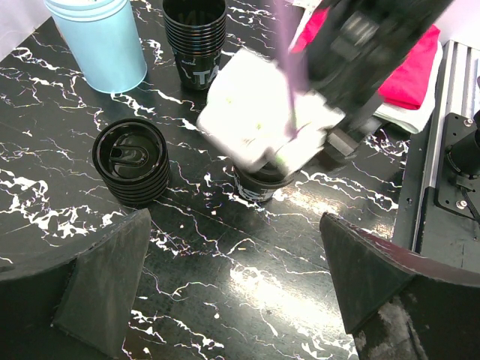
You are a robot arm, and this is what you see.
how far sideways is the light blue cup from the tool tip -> 19 cm to the left
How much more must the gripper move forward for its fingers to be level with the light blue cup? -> 32 cm
